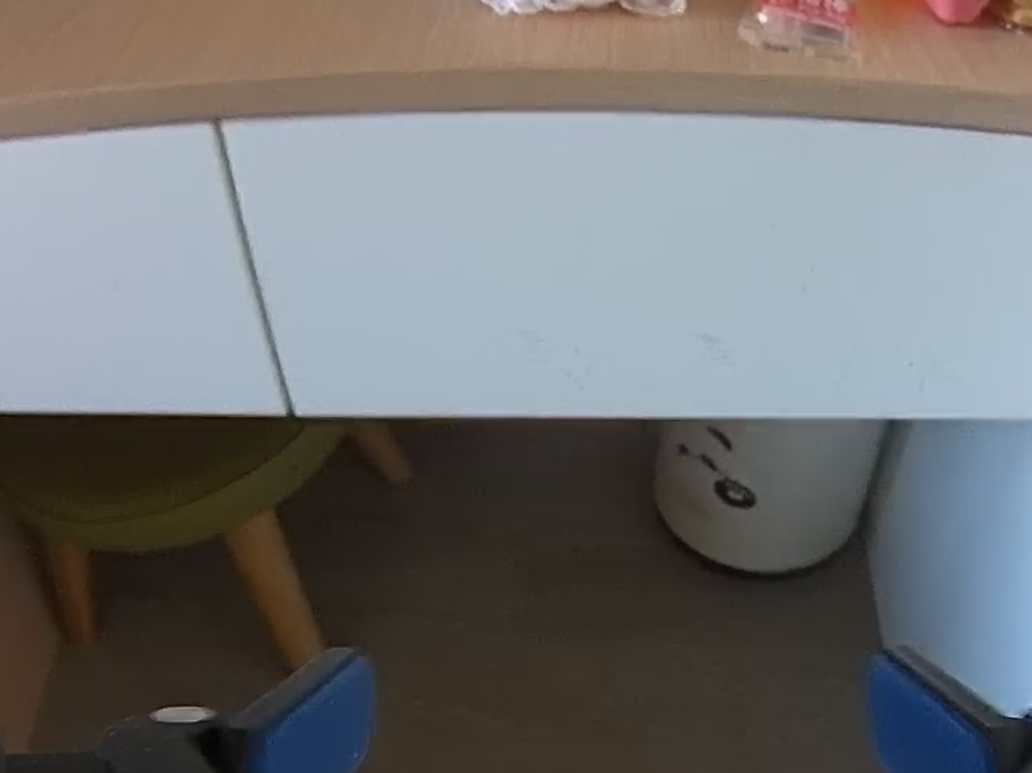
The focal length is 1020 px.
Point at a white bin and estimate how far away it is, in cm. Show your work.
Location: (762, 496)
Opposite edges: (656, 497), (865, 497)
Span in pixels = 865 - 656 = 209 px
Physical span ~ 23.0 cm
Depth = focal length * physical span / span in pixels = 1020 * 23.0 / 209 = 112.2 cm
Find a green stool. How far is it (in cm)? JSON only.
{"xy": [89, 484], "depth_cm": 79.0}
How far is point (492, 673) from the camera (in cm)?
105.3
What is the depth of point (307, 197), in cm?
35.5
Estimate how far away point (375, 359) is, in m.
0.42
